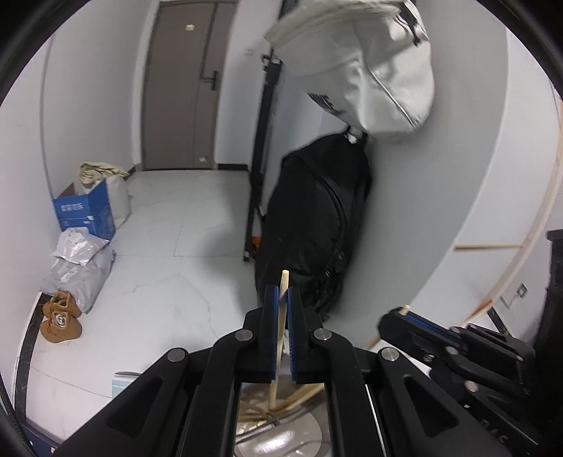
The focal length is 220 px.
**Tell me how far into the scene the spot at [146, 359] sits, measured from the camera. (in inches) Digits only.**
23.8

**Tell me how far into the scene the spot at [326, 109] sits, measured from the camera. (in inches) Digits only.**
12.0

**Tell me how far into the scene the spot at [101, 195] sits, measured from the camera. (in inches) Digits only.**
34.5

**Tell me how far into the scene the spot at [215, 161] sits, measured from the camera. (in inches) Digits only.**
86.1

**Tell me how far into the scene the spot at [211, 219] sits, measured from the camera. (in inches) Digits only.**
55.8

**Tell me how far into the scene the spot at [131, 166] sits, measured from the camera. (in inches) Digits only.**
71.6

